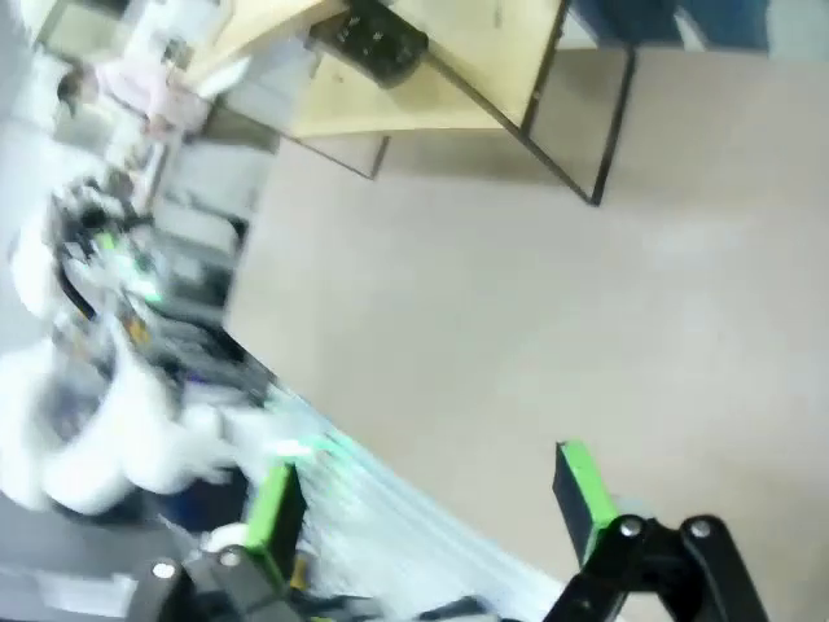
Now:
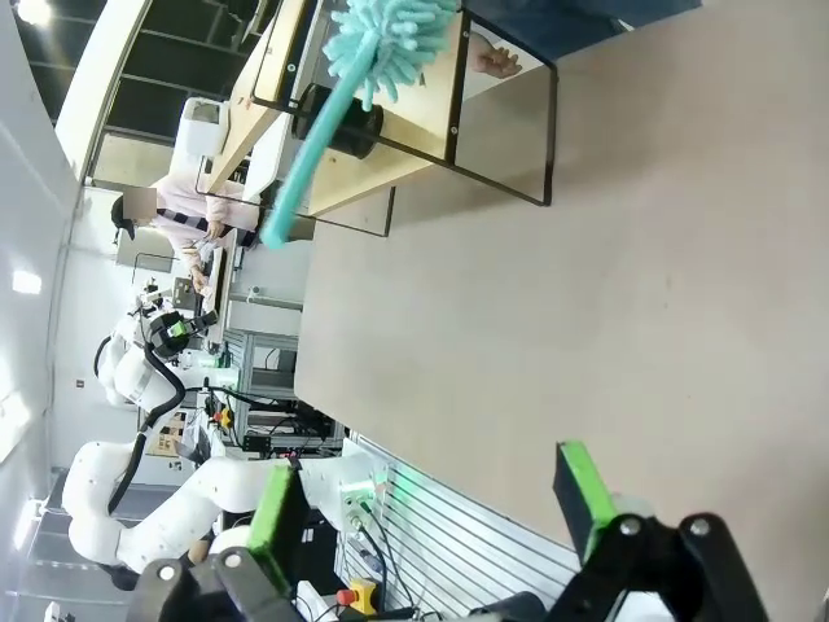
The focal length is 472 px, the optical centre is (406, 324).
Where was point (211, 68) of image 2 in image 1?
out of view
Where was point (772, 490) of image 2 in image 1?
[769, 561]
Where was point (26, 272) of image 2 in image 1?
out of view
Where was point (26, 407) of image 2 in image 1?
out of view
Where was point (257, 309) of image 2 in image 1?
[189, 217]
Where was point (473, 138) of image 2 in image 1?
hidden
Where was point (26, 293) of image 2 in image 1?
out of view
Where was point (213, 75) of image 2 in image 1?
out of view
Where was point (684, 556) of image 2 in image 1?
on the gripper
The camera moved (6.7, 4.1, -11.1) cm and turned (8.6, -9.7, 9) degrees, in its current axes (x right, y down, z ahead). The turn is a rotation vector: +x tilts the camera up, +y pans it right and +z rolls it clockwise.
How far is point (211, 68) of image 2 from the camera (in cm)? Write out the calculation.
Same point in image 1: out of view, so can't triangulate
Depth ~ 400.6 cm
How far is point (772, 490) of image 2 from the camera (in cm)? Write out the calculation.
Same point in image 1: (769, 561)
Lens distortion: too large to triangulate
Depth ~ 30.3 cm
